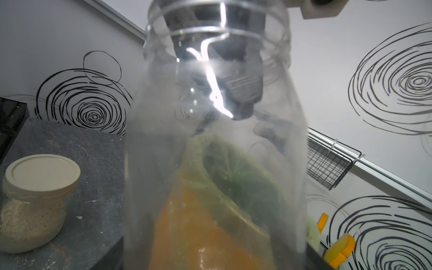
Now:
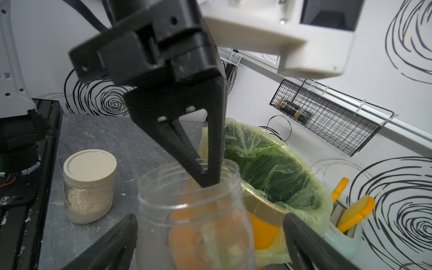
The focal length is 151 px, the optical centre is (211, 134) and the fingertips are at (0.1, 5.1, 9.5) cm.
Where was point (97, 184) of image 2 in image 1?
[46, 196]
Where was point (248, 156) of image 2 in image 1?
[232, 180]
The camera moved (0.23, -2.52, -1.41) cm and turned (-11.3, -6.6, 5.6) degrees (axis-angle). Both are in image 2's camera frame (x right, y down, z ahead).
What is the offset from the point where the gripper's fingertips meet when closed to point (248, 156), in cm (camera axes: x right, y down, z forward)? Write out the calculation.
In image 1: (232, 180)
Lens distortion: small
Corrected for the turn = (232, 180) rotated by (11.3, 6.6, -5.6) degrees = (252, 147)
Shift in y = 147 - 156 = -9 px, too small to triangulate
Estimated depth ≈ 33.7 cm
Right of the camera ≈ 8.4 cm
Down from the camera ≈ 4.7 cm
From the fingertips = (right, down, depth) - fingertips = (8.4, 4.7, 33.7) - (0.1, 5.1, 9.5) = (8.3, -0.4, 24.2) cm
Would the fingertips close on that exact spot? no
